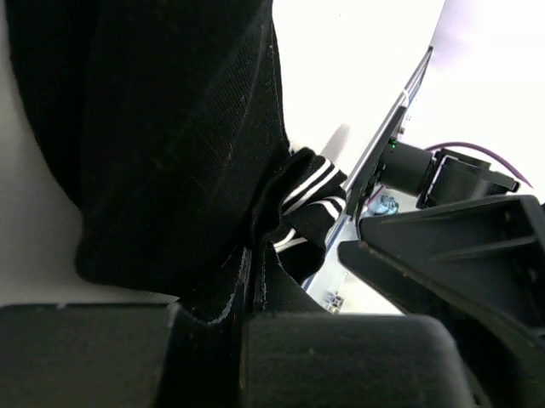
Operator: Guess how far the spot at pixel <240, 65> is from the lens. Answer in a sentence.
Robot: The depth of the spot at pixel <240, 65> is 0.081 m.
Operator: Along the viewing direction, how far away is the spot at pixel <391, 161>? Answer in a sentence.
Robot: The spot at pixel <391, 161> lies at roughly 0.429 m from the camera.
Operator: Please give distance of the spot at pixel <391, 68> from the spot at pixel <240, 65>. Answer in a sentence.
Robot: The distance separating the spot at pixel <391, 68> and the spot at pixel <240, 65> is roughly 0.293 m.
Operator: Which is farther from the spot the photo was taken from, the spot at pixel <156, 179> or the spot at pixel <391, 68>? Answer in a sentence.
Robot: Given the spot at pixel <156, 179> and the spot at pixel <391, 68>, the farther one from the lens is the spot at pixel <391, 68>.
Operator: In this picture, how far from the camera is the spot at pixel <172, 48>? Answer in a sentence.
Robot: The depth of the spot at pixel <172, 48> is 0.067 m.
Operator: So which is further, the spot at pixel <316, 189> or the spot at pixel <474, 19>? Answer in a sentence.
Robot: Out of the spot at pixel <316, 189> and the spot at pixel <474, 19>, the one further from the camera is the spot at pixel <474, 19>.
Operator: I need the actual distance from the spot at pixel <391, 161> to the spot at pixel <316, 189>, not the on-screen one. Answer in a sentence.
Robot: The spot at pixel <316, 189> lies at a distance from the spot at pixel <391, 161> of about 0.311 m.
